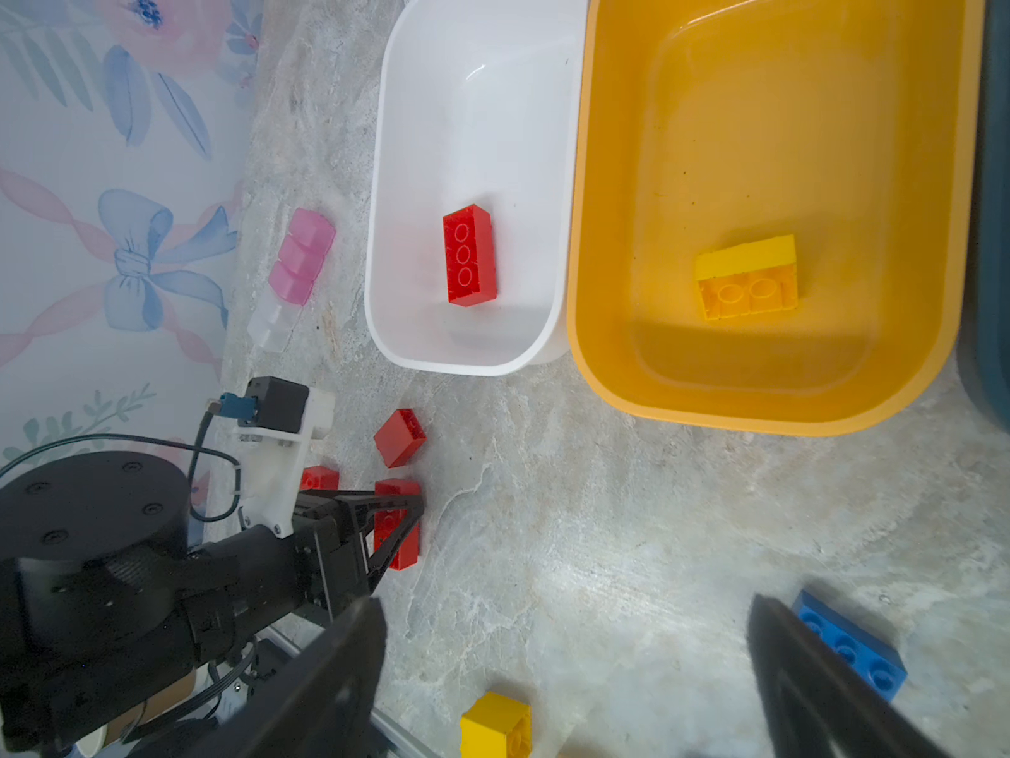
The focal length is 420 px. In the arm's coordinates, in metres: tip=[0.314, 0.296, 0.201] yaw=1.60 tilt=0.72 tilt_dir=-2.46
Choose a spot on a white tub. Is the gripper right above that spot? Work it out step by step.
White tub: pixel (482, 61)
Going straight down, the gripper lands at: (704, 491)
Error right in the image ≈ -0.155 m
Error up in the image ≈ 0.303 m
Image right, in the arm's axes = (cos(yaw), sin(yaw)) = (cos(1.60), sin(1.60)) = (-0.029, 1.000)
Image up, in the arm's axes = (-sin(yaw), cos(yaw)) = (-1.000, -0.029)
Move = error right × image right + error up × image up = -0.155 × (-0.029, 1.000) + 0.303 × (-1.000, -0.029) = (-0.299, -0.164) m
New position = tip + move = (0.314, 0.296) + (-0.299, -0.164) = (0.015, 0.132) m
Distance to move = √((-0.299)² + (-0.164)²) = 0.341 m
Lined up (within 0.02 m)? 0.341 ≥ 0.02, so no
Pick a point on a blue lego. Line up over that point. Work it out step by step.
Blue lego: pixel (873, 659)
Going straight down, the gripper lands at: (704, 491)
Error right in the image ≈ 0.079 m
Error up in the image ≈ -0.065 m
Image right, in the arm's axes = (cos(yaw), sin(yaw)) = (cos(1.60), sin(1.60)) = (-0.029, 1.000)
Image up, in the arm's axes = (-sin(yaw), cos(yaw)) = (-1.000, -0.029)
Move = error right × image right + error up × image up = 0.079 × (-0.029, 1.000) + (-0.065) × (-1.000, -0.029) = (0.063, 0.081) m
New position = tip + move = (0.314, 0.296) + (0.063, 0.081) = (0.377, 0.377) m
Distance to move = √(0.063² + 0.081²) = 0.103 m
Lined up before the move (within 0.02 m)? 0.103 ≥ 0.02, so no
